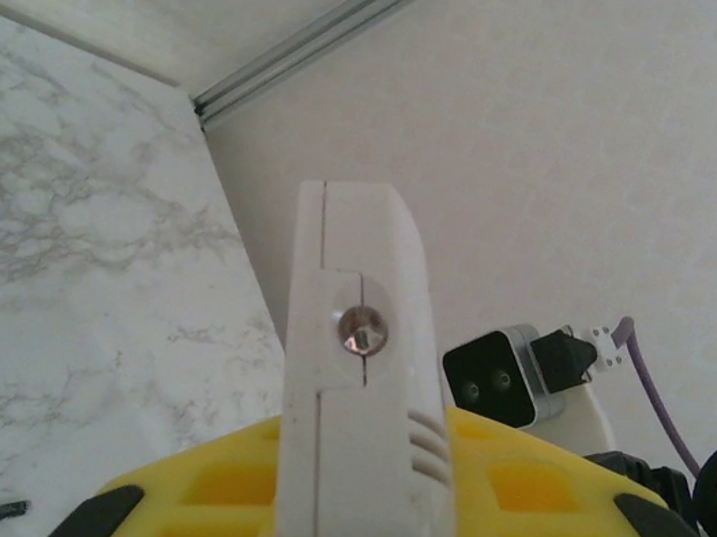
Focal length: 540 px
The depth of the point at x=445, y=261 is 71.1 cm.
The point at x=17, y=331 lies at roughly 40.5 cm from the camera.
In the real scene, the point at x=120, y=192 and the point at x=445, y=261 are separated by 40.0 cm, point to point.
